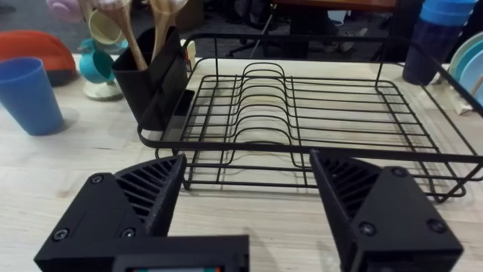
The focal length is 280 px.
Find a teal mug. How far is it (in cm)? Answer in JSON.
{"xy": [96, 60], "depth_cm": 46.6}
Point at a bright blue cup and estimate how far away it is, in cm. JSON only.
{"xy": [27, 97], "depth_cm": 39.0}
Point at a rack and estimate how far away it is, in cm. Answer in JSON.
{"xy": [262, 113], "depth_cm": 47.9}
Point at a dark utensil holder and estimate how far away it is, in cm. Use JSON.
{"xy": [163, 79], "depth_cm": 37.6}
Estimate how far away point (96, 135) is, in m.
0.44
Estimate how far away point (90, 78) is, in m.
0.47
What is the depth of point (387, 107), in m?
0.49
